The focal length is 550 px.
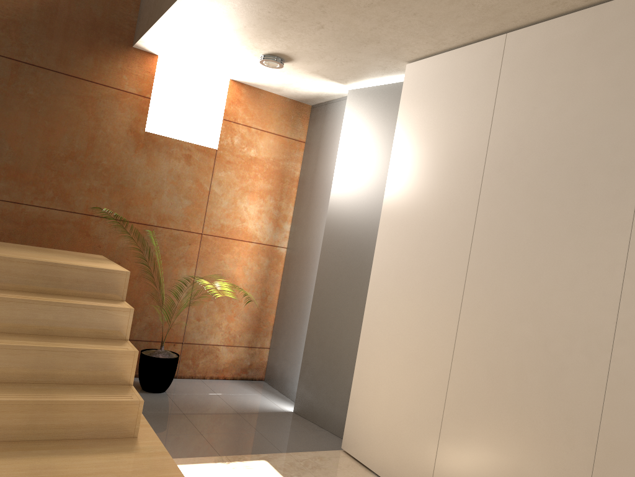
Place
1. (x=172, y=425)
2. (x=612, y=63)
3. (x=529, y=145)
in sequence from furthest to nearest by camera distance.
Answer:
(x=172, y=425), (x=529, y=145), (x=612, y=63)

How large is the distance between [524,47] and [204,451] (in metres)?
2.77

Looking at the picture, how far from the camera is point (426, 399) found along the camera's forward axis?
291 cm

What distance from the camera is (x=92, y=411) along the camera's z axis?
8.36 ft

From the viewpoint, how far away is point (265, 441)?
3.47 m

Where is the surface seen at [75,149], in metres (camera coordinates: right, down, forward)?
(-1.77, -0.65, 4.04)

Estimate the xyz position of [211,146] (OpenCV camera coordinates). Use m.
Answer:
(-0.91, -0.78, 4.72)

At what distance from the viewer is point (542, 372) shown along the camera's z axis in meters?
2.35

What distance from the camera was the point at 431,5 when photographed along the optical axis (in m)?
2.71

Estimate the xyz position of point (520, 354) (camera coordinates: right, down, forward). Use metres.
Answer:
(0.91, 0.52, 2.46)

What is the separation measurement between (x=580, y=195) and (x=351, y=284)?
188 cm

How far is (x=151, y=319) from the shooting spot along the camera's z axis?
14.5ft

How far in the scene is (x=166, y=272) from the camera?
14.6 feet

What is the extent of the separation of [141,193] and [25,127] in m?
0.91

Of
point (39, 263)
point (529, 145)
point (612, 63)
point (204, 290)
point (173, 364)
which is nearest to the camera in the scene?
point (612, 63)

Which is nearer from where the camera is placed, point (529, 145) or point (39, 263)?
point (529, 145)

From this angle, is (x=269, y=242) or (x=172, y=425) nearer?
(x=172, y=425)

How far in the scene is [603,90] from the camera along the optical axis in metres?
2.32

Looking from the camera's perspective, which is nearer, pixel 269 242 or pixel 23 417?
pixel 23 417

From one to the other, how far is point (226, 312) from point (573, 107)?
3.23 m

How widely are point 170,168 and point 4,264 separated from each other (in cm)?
166

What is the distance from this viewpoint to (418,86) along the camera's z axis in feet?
11.1

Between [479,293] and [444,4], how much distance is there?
4.66 ft
